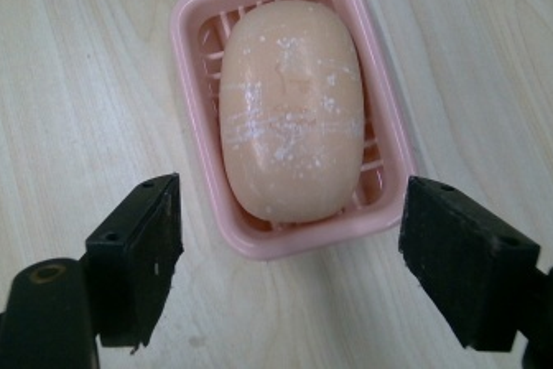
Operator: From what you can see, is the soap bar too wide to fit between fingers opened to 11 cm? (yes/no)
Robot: no
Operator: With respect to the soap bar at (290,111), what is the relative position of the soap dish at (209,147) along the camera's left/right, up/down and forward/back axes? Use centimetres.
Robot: 3.2 left, then 1.3 down, then 1.4 forward
